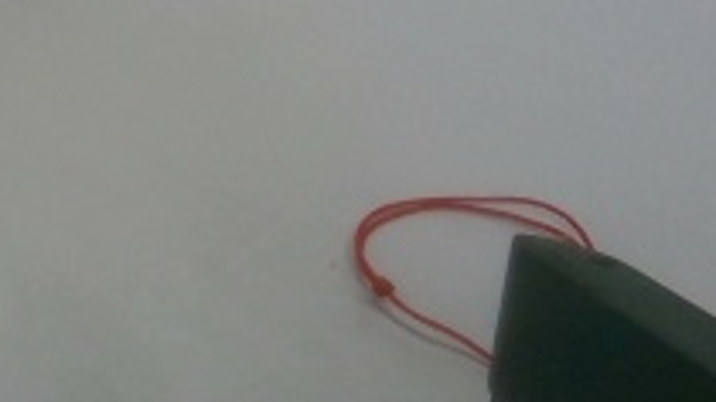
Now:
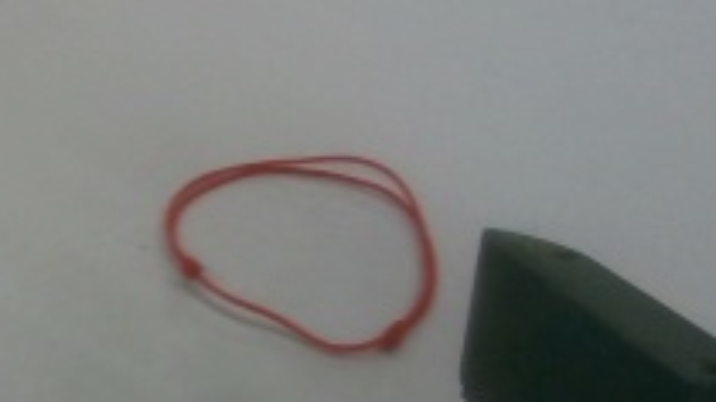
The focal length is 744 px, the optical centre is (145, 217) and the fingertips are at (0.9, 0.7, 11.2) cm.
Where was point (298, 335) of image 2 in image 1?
[482, 357]
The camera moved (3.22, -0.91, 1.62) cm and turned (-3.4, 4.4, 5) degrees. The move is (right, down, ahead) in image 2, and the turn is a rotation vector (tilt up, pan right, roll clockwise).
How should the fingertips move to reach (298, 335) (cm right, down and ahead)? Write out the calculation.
Same point in image 1: (482, 357)
Lens distortion: small
Without the rotation = (482, 357) rotated by (3.4, -4.4, -5) degrees = (421, 282)
Shift in x = 421 - 298 = 123 px
Pixels from centre = 421 - 145 = 276 px
Depth = (focal length * move right - pixels from centre * move ahead) / shift = (744 * 3.22 - 276 * 1.62) / 123 = (2395.68 - 447.12) / 123 = 1948.56 / 123 = 15.8 cm
Right of the camera = (x - centre x) * depth / focal length = (298 - 145) * 15.8 / 744 = 3.2 cm
Down from the camera = (y - centre y) * depth / focal length = (335 - 217) * 15.8 / 744 = 2.5 cm
From the fingertips = (right, down, depth) - fingertips = (3.2, 2.5, 15.8) - (0.9, 0.7, 11.2) = (2.3, 1.8, 4.6) cm
Between the fingers? no
